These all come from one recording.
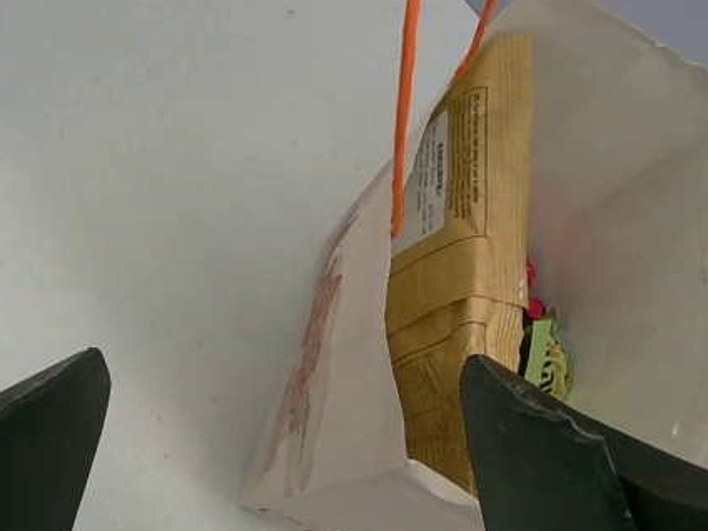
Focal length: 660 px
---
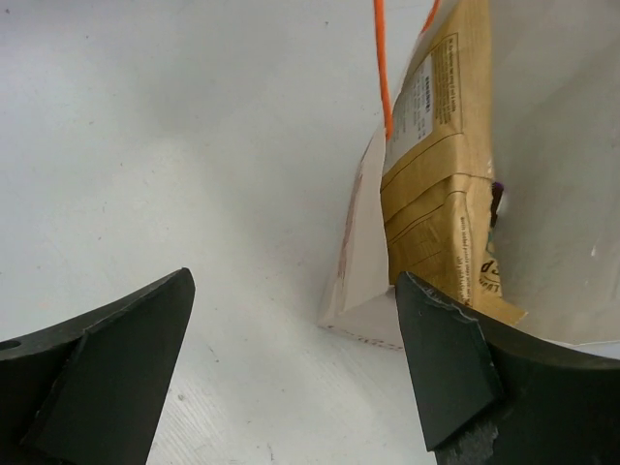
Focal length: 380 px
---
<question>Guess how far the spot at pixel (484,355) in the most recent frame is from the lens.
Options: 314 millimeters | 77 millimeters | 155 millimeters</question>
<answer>77 millimeters</answer>
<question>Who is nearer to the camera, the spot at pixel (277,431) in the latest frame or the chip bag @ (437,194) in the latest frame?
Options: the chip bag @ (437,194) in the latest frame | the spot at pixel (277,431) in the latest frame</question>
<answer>the chip bag @ (437,194) in the latest frame</answer>
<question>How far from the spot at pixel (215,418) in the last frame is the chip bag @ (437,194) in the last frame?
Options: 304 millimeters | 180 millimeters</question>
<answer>304 millimeters</answer>
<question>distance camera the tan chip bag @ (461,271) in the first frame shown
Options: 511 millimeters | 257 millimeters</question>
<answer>257 millimeters</answer>
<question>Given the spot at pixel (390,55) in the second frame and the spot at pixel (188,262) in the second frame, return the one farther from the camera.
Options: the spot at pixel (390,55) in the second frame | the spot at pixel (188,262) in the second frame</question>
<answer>the spot at pixel (390,55) in the second frame</answer>
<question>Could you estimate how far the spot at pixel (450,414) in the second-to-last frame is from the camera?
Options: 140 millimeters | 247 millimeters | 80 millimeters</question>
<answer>247 millimeters</answer>
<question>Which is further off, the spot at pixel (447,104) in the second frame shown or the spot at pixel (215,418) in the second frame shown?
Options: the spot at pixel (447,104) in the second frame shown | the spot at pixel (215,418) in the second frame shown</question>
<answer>the spot at pixel (215,418) in the second frame shown</answer>
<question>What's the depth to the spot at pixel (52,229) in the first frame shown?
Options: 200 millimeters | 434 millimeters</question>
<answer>434 millimeters</answer>
